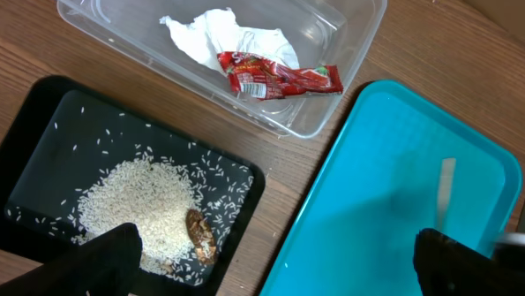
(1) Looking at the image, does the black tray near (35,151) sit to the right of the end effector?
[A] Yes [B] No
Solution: [B]
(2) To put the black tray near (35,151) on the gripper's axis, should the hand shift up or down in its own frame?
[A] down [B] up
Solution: [A]
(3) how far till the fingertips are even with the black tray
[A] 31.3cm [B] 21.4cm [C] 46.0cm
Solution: [B]
